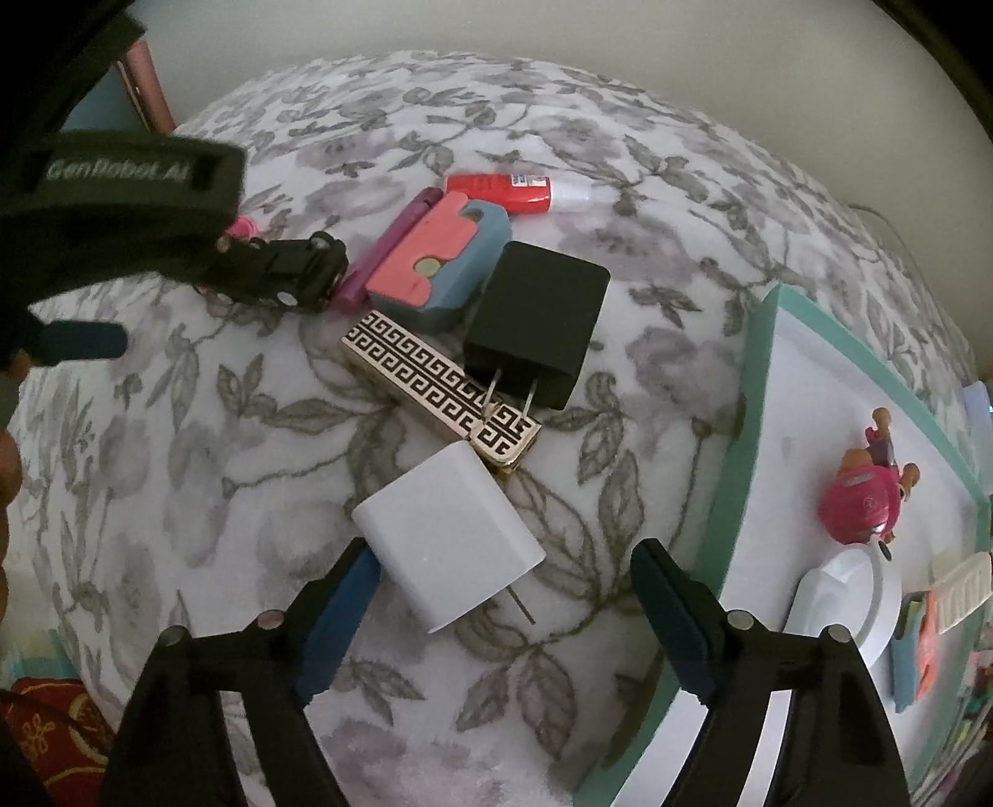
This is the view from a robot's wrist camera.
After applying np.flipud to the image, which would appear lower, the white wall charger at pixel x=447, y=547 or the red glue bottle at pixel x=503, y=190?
the red glue bottle
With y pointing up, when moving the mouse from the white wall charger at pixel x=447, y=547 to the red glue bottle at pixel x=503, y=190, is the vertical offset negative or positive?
positive
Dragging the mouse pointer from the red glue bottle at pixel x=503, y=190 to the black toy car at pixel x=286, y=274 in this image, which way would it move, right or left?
left
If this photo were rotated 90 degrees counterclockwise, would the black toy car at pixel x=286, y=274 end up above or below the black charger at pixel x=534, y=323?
below
